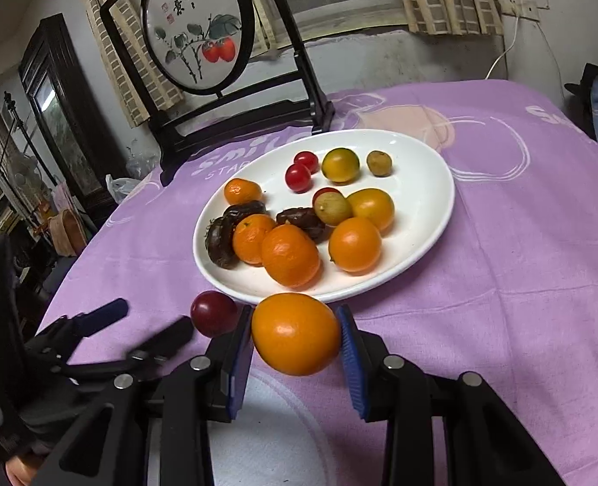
Depth-wise, of the spot at pixel x=214, y=435 and the spot at pixel x=440, y=176, the nearer is the spot at pixel x=214, y=435.
Measured in 3D, the distance from the spot at pixel x=214, y=435 to the spot at pixel x=440, y=176 is 10.8 in.
From where the picture was taken, the spot at pixel x=151, y=51 is about 15.5 in away.
Comparing how far the spot at pixel x=315, y=80 and the spot at pixel x=282, y=454 are from the camera, the nearer is the spot at pixel x=282, y=454.
From the viewpoint of this photo, the spot at pixel x=476, y=214 is 7.7 in away.
The spot at pixel x=315, y=80 lies at a distance from the spot at pixel x=476, y=214 of about 13.0 in.
Relative to the camera, the spot at pixel x=300, y=378 sits at a depth of 6.2 in.
